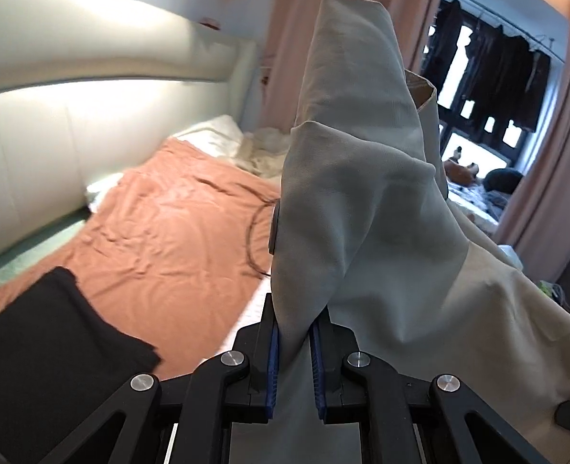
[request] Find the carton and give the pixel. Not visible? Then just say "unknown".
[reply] unknown
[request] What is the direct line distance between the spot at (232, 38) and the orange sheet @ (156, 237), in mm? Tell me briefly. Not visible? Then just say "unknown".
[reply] A string stretched from the spot at (232, 38) to the orange sheet @ (156, 237) would measure 1210 millimetres.
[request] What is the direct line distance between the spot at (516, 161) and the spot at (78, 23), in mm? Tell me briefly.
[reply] From the spot at (516, 161) to the spot at (78, 23) it is 3106 millimetres.
